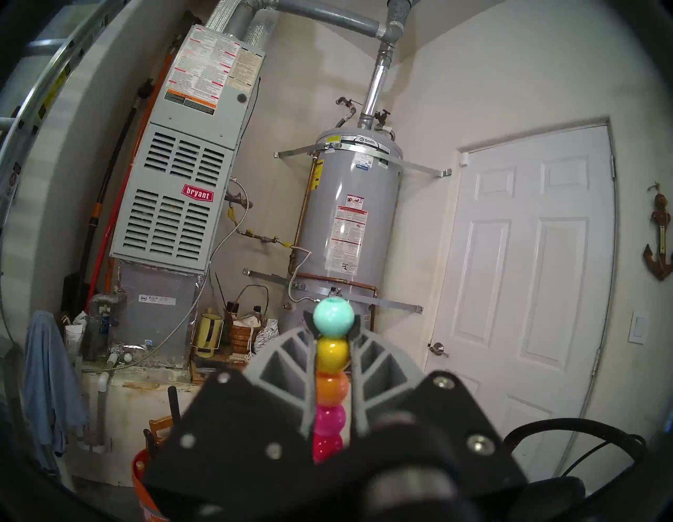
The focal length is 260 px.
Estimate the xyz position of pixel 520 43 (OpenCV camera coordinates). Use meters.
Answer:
(1.135, -1.315, 1.186)

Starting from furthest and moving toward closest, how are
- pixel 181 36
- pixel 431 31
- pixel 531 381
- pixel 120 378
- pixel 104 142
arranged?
pixel 431 31 → pixel 181 36 → pixel 104 142 → pixel 531 381 → pixel 120 378

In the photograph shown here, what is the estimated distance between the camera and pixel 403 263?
65.48 inches

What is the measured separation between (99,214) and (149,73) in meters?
0.93

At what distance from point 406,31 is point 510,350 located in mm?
2495

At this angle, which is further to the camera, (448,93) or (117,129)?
(448,93)

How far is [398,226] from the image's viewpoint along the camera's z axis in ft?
5.81

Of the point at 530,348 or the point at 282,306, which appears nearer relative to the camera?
the point at 530,348

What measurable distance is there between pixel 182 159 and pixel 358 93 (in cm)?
184.8

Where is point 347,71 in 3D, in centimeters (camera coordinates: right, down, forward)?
(11.2, -165.7, 208.6)

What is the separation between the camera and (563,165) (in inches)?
38.64

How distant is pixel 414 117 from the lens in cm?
188.2

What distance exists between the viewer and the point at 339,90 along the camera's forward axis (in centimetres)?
205.4

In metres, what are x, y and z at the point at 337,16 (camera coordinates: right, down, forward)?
(0.016, -1.327, 1.190)

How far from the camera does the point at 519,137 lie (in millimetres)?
1187

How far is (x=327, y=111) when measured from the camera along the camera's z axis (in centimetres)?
201.0

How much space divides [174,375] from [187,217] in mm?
671

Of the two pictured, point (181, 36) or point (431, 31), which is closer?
point (181, 36)

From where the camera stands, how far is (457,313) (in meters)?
1.33

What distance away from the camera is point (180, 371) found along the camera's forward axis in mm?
1044

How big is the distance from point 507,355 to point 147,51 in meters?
2.38

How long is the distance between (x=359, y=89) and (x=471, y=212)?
1583mm

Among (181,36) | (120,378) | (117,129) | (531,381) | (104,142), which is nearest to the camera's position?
(120,378)
